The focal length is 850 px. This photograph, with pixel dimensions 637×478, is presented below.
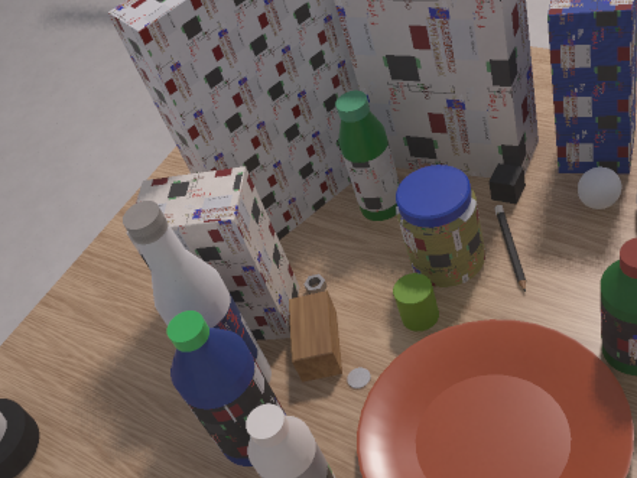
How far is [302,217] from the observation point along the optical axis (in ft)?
3.040

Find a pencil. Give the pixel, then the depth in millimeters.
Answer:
[510,247], 820 millimeters

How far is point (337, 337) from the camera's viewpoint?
80.0cm

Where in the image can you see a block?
(507,184)

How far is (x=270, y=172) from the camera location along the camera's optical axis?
868 millimetres

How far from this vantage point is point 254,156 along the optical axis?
2.771 ft

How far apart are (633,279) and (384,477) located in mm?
248

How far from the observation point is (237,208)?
0.718 m

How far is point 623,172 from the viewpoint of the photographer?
2.798 ft

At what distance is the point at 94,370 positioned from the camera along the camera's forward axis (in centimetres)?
86.7

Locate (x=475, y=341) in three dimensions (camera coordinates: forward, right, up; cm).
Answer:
(74.9, 13.9, -9.1)

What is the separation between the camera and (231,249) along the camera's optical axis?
0.735 meters

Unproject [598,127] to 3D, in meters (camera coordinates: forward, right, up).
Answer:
(0.820, 0.265, 0.104)

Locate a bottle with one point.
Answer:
(367, 156)
